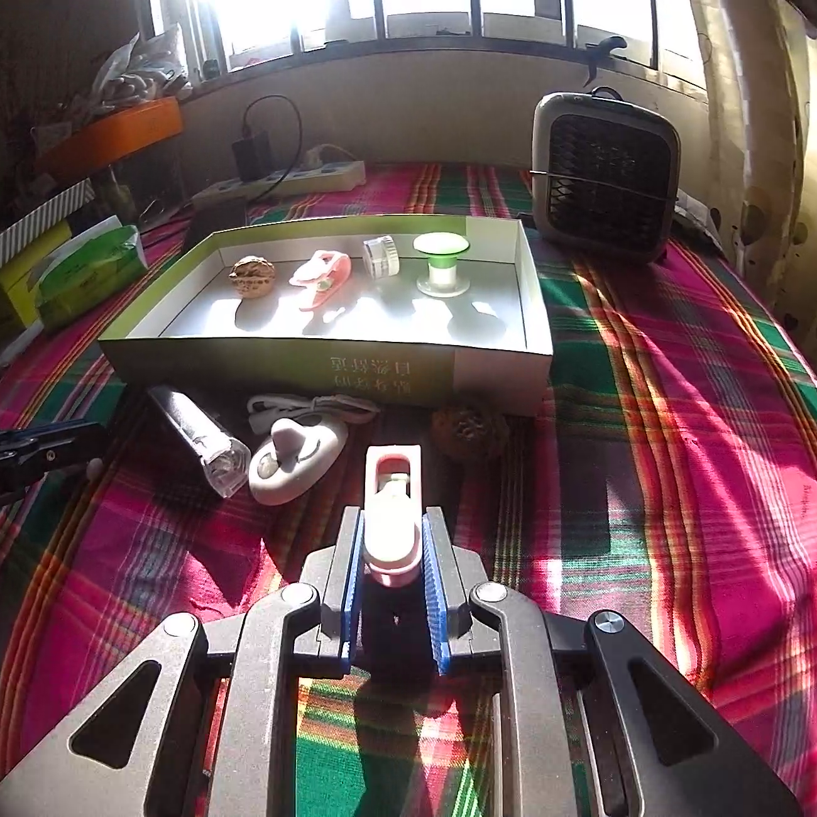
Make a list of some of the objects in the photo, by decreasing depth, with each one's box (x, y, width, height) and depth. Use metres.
- black power adapter: [232, 128, 43, 54]; 0.408 m
- white power strip: [192, 161, 174, 49]; 0.402 m
- green tissue pack: [35, 226, 112, 105]; 0.288 m
- walnut: [229, 256, 47, 43]; 0.234 m
- green white plastic spool: [414, 232, 56, 67]; 0.206 m
- black space heater: [532, 88, 149, 175]; 0.206 m
- clear plastic tube: [148, 385, 103, 114]; 0.138 m
- walnut: [431, 403, 78, 61]; 0.134 m
- white plastic device: [249, 415, 99, 91]; 0.133 m

